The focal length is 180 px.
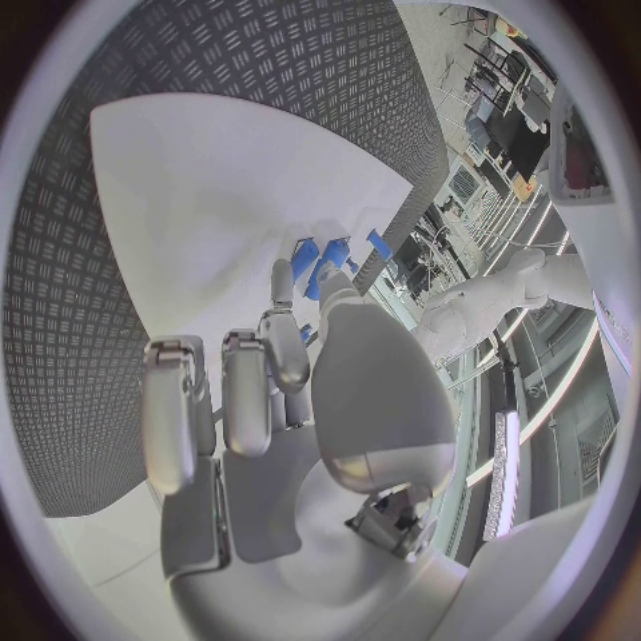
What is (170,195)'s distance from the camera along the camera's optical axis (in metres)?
0.057

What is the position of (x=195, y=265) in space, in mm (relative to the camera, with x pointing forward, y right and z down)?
(92, -71, -26)

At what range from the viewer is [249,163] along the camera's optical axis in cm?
7.6

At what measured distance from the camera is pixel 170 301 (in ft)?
0.300

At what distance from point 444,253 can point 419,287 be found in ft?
3.783

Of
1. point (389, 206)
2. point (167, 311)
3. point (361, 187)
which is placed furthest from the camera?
point (389, 206)

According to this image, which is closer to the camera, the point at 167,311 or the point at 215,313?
the point at 167,311

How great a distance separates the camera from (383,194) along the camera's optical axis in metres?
0.211

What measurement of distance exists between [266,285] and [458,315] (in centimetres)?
36.0

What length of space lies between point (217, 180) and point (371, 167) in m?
0.151

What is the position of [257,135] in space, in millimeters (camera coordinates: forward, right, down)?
(68, -28, -72)

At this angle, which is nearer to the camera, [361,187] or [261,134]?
[261,134]

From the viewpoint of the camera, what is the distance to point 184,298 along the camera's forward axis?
0.328ft

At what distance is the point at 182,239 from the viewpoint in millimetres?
75

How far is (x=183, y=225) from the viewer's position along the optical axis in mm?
71

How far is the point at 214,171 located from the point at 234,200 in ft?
0.064

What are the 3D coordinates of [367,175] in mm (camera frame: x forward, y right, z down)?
(156, 54, -118)

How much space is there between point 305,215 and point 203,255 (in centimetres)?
8.2

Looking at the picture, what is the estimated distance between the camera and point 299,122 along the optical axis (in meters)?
0.076

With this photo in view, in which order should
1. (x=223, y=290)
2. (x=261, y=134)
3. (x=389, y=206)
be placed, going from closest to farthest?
(x=261, y=134), (x=223, y=290), (x=389, y=206)

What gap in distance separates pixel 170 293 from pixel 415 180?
382 mm

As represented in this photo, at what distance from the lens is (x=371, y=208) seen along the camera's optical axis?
214mm
